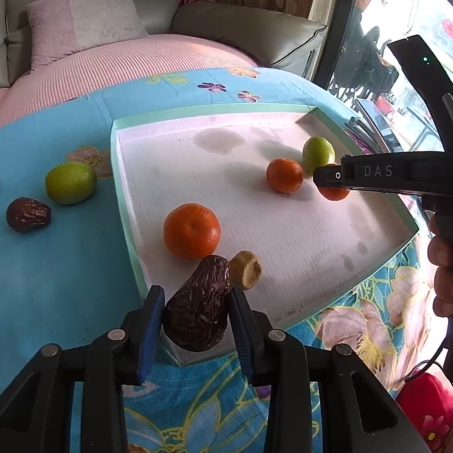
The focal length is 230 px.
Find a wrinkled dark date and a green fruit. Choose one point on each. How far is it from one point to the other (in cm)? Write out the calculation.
Wrinkled dark date: pixel (198, 304), depth: about 10.5 cm
Green fruit: pixel (71, 182), depth: about 17.5 cm
Offset in the image plane: about 13.4 cm
Depth offset = 17.5 - 10.5 = 7.0 cm
Straight-line distance = sqrt(offset in the image plane^2 + depth offset^2) = sqrt(13.4^2 + 7.0^2) = 15.1 cm
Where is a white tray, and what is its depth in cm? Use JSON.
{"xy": [264, 113], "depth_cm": 26.3}
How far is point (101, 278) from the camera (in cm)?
15.7
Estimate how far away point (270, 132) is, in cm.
26.5
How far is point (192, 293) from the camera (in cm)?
11.0
